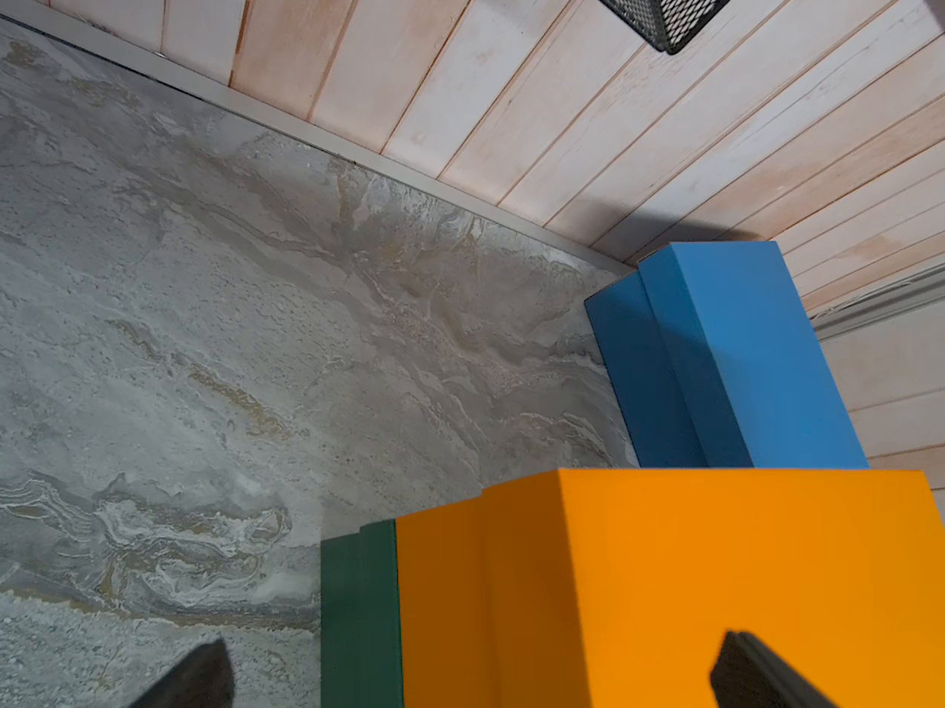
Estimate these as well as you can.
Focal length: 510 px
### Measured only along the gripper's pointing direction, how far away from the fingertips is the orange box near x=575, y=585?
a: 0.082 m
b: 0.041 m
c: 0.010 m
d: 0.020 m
b

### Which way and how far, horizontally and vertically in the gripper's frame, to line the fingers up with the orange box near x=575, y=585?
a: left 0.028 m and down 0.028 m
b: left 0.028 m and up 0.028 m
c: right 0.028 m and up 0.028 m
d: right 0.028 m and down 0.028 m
d

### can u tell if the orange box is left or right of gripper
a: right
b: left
a

